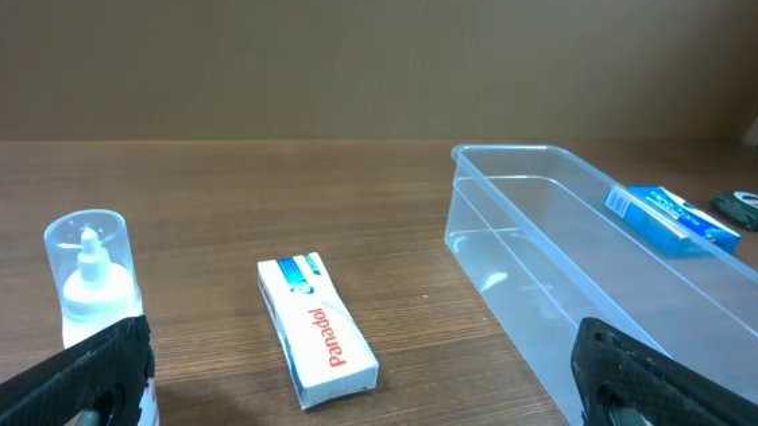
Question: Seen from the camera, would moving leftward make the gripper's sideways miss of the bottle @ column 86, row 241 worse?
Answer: no

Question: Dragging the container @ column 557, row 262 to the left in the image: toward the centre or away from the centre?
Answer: toward the centre

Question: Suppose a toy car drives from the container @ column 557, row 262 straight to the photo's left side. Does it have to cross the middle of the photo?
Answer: yes

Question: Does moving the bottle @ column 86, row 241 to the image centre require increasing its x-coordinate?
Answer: yes

